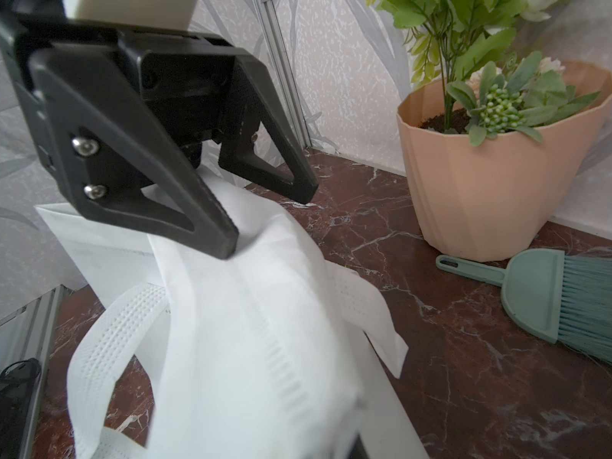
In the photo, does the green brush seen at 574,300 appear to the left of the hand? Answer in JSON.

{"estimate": false}

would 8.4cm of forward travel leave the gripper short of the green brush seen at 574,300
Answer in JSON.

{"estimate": true}

